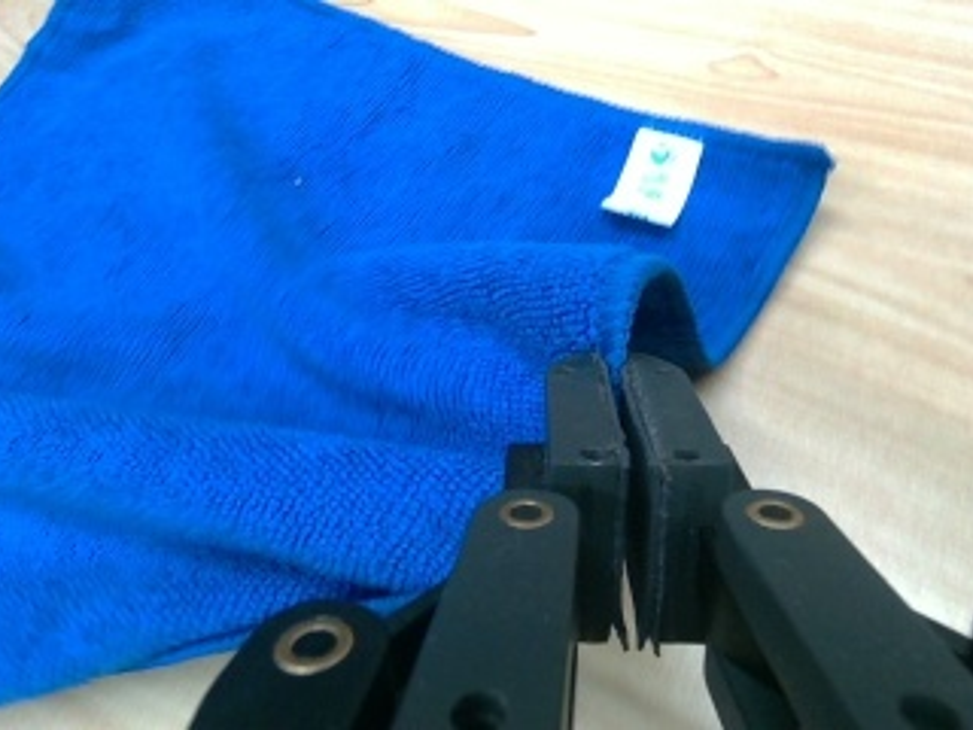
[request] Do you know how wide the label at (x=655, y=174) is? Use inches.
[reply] Roughly 0.8 inches
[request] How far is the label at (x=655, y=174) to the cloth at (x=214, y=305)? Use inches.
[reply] Roughly 5.3 inches
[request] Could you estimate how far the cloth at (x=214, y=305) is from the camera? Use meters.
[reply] Roughly 0.196 meters
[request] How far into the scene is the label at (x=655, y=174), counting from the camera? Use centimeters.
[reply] Roughly 18.8 centimeters
